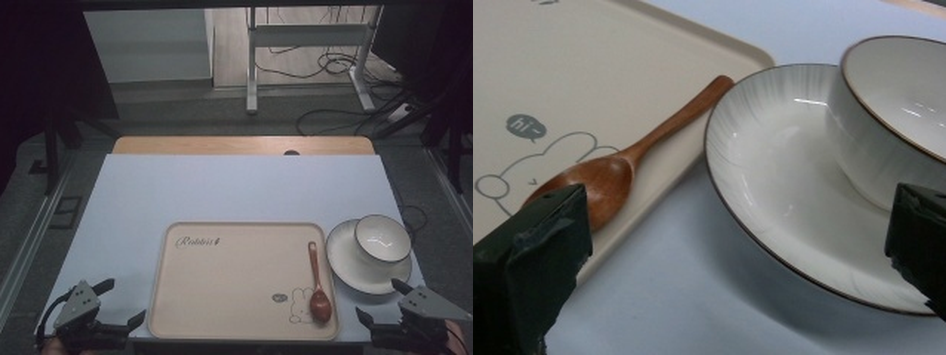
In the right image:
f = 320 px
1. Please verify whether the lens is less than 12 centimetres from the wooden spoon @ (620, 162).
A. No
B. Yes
A
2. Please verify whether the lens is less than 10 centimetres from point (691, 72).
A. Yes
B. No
B
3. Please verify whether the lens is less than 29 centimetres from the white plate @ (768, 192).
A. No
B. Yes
B
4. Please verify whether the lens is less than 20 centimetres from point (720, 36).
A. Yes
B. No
B
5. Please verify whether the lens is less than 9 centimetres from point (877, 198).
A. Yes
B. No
B
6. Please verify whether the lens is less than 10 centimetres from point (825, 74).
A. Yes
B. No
B
